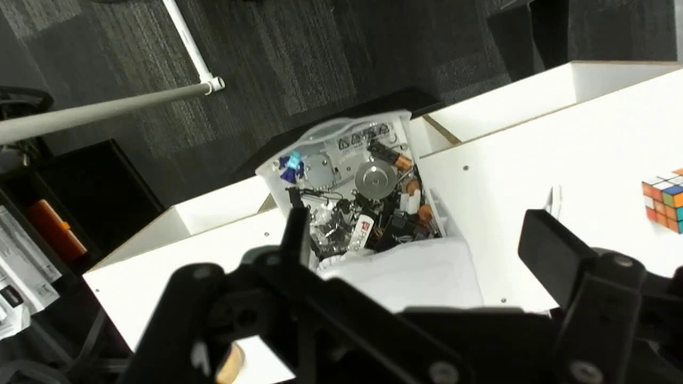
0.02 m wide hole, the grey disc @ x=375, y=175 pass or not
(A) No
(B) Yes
A
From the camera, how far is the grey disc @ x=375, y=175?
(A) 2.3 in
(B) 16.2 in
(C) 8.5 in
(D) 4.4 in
B
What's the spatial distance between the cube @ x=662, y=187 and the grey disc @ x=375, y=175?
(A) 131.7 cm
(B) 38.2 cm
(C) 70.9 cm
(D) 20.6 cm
B
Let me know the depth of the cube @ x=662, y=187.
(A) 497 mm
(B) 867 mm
A
